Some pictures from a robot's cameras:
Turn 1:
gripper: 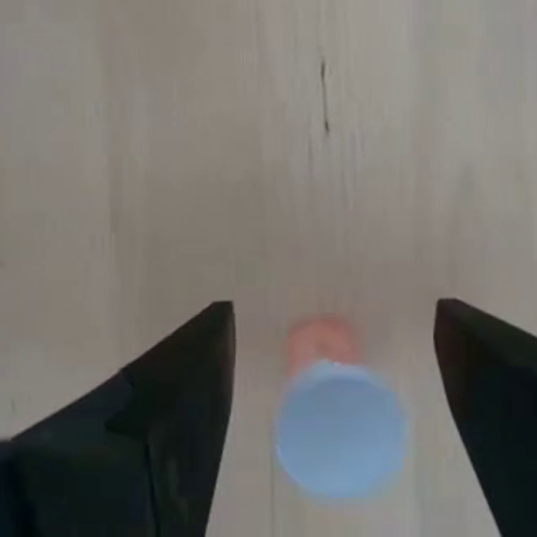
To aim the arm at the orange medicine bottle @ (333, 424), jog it 0.2 cm left and 1.7 cm down.
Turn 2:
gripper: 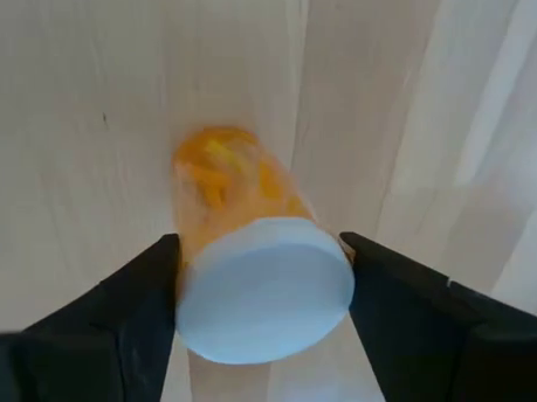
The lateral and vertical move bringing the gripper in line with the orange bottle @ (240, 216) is 0.6 cm left and 1.8 cm up.
